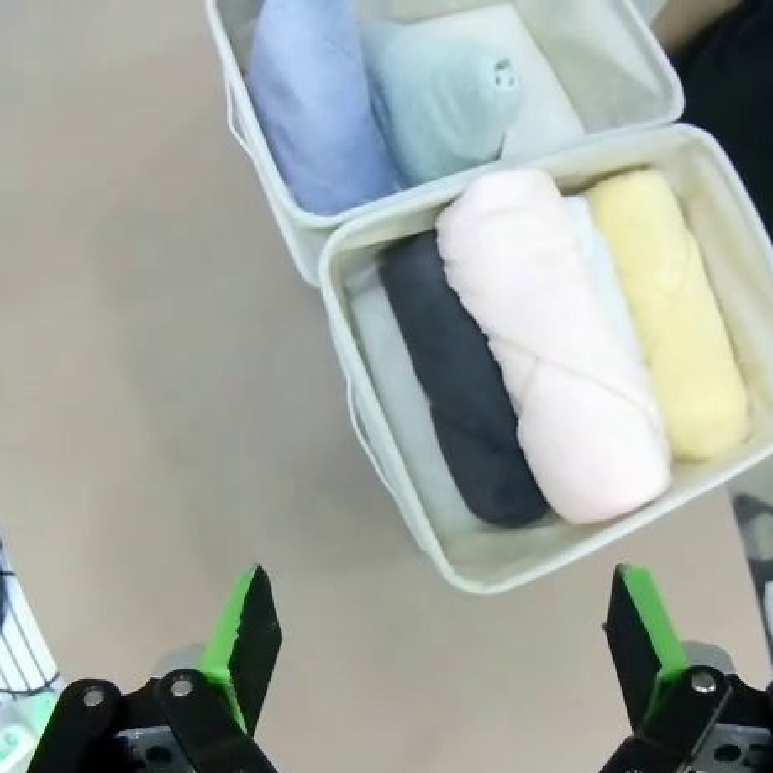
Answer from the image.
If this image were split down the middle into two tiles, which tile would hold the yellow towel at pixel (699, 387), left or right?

right

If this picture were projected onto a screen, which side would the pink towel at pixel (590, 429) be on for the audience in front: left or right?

right

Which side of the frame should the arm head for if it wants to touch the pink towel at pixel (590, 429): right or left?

right

